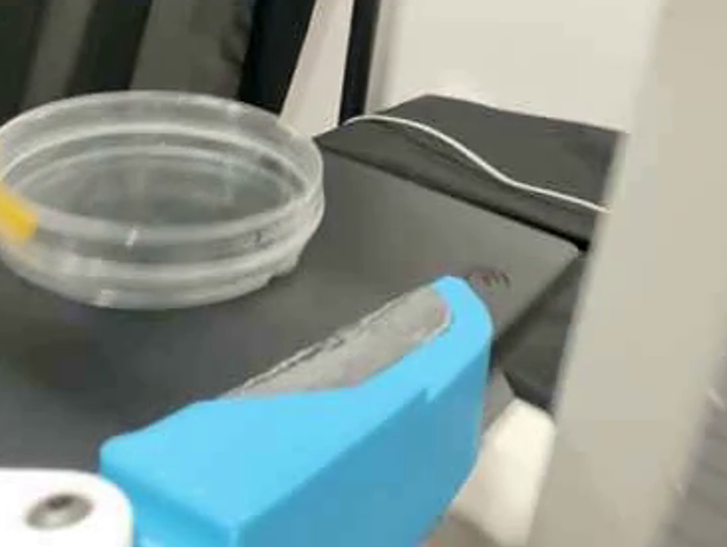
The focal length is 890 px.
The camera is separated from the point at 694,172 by 14.1 cm.
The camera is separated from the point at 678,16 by 13.4 cm.
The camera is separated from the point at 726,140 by 13.7 cm.
